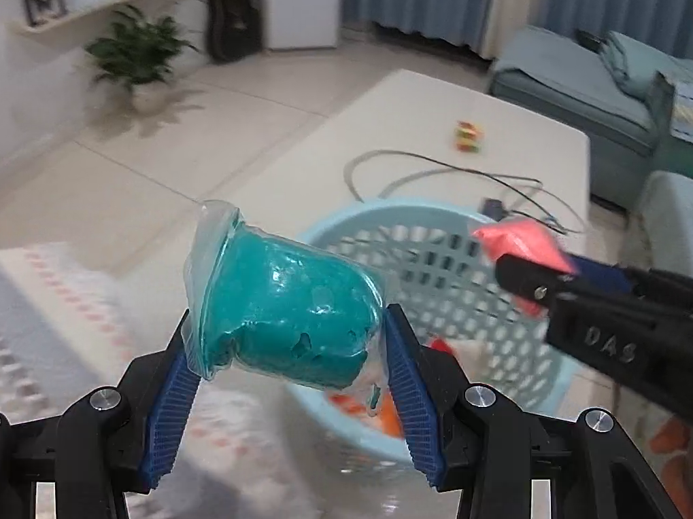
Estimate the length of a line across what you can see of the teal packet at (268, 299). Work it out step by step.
Actual size ≈ 5.3 cm
Endpoints: (185, 285), (381, 319)
Size in the image = √((381 − 185)² + (319 − 285)²) = 199 px
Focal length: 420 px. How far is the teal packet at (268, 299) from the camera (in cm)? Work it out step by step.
Distance from the camera = focal length × actual size ÷ size in the image = 420 × 5.3 ÷ 199 = 11.2 cm
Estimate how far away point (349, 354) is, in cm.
10.5
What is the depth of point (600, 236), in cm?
125.0
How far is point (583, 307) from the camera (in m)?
0.111
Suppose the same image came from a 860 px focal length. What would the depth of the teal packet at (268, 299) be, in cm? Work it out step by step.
Distance from the camera = focal length × actual size ÷ size in the image = 860 × 5.3 ÷ 199 = 22.9 cm
